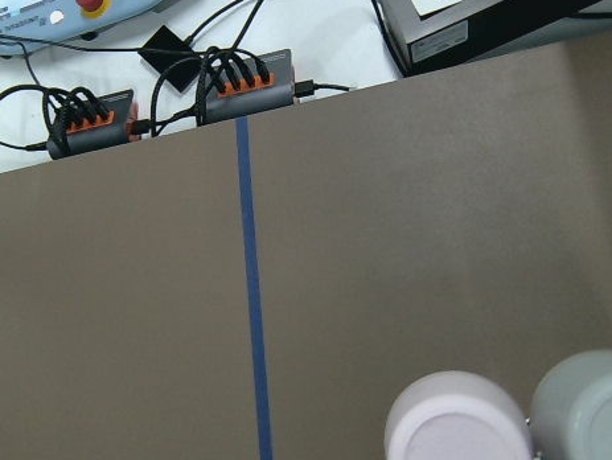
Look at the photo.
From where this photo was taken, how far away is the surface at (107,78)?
67.5 cm
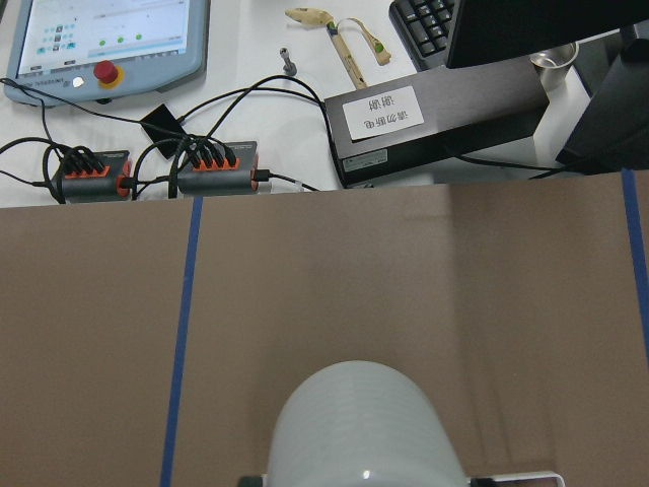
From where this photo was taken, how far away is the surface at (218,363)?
42.2 cm
